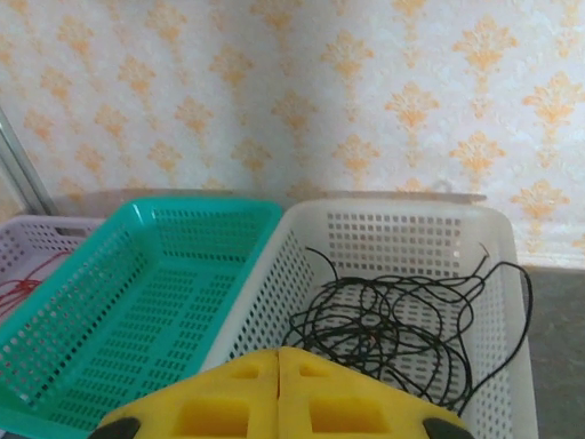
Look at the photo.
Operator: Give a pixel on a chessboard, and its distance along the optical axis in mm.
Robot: not in the image
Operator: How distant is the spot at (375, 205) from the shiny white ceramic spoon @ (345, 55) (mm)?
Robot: not in this picture
Operator: Give the pixel coordinates of a white basket.
Robot: (413, 234)
